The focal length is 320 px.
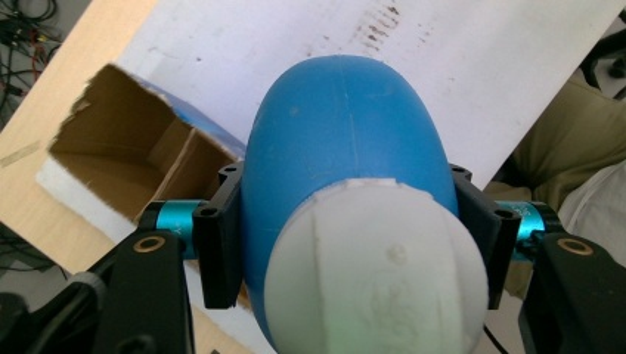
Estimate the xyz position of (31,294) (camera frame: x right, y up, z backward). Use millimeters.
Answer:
(-1008, -427, -1144)

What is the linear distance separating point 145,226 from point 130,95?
0.30 meters

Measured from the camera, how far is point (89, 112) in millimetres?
291

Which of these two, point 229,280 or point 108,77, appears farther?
point 108,77

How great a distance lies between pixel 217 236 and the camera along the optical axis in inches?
3.12

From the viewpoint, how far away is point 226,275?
0.272ft

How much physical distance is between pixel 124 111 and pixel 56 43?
1162mm

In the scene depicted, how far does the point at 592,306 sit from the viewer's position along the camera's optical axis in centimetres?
5.6

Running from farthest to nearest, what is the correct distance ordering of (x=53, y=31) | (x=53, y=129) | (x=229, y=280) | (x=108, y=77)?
(x=53, y=31), (x=53, y=129), (x=108, y=77), (x=229, y=280)

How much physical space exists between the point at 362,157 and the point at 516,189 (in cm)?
59.7

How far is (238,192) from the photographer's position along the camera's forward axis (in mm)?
94

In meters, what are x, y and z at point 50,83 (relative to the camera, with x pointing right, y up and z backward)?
(-0.370, 0.132, -0.450)

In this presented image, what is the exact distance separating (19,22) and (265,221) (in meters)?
1.59

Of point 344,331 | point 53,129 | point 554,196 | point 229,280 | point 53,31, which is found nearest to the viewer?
point 344,331

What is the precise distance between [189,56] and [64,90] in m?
0.19

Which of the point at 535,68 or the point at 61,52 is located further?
the point at 61,52

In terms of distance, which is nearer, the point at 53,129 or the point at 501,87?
the point at 501,87

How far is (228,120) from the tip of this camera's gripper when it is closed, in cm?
34.9

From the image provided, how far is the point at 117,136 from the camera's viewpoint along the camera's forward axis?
0.35 meters

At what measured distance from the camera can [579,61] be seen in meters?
0.41

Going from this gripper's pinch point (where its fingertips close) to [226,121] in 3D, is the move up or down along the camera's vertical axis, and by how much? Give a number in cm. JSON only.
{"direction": "up", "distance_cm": 8.0}

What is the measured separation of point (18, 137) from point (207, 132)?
368 mm

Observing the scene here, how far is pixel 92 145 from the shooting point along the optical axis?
0.32 m

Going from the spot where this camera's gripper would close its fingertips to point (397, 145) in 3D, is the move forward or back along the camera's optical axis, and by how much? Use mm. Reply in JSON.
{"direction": "back", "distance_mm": 30}

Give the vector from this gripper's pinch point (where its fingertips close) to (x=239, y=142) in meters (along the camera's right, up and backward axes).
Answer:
(-0.100, 0.049, -0.285)

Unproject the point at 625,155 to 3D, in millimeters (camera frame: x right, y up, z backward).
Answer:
(493, 32, -499)

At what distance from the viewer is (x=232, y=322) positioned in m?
0.43
